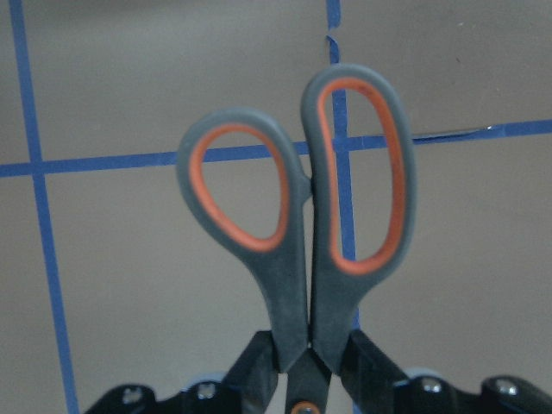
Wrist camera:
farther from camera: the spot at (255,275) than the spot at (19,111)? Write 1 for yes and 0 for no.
0
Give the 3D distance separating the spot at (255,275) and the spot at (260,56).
~20.8 cm
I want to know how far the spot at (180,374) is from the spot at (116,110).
~21.7 cm
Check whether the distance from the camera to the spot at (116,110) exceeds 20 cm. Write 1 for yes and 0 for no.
1
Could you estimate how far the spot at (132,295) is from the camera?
~32.3 cm
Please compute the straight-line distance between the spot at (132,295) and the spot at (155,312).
~2.3 cm
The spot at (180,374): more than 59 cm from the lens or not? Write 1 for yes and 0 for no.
0
